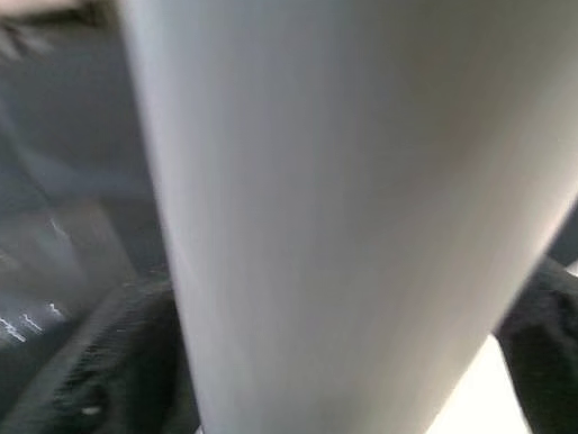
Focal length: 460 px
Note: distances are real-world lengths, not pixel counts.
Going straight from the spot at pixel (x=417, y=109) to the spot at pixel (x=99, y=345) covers 2.1 inches.
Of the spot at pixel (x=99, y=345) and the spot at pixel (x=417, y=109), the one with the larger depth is the spot at pixel (x=99, y=345).
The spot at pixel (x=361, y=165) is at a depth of 1.8 inches.
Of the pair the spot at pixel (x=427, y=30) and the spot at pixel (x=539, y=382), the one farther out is the spot at pixel (x=539, y=382).
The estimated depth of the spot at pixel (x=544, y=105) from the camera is 1.6 inches.
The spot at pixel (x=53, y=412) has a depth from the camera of 2.2 inches.
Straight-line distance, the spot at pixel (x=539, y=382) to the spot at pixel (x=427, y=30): 2.3 inches.
